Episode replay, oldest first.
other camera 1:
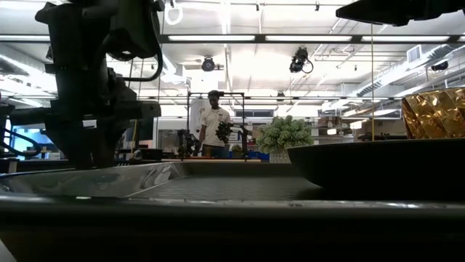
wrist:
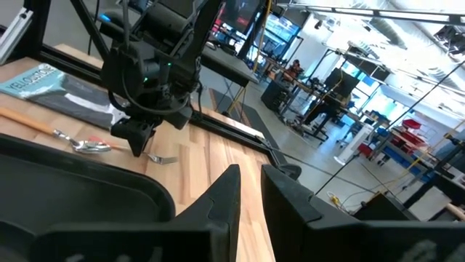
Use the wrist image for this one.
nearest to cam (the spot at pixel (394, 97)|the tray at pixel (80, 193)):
the tray at pixel (80, 193)
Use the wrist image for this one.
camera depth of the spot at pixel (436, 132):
4.58 meters
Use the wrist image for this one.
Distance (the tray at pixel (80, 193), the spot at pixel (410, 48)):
5.84 meters
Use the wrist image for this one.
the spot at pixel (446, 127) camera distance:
4.48 meters
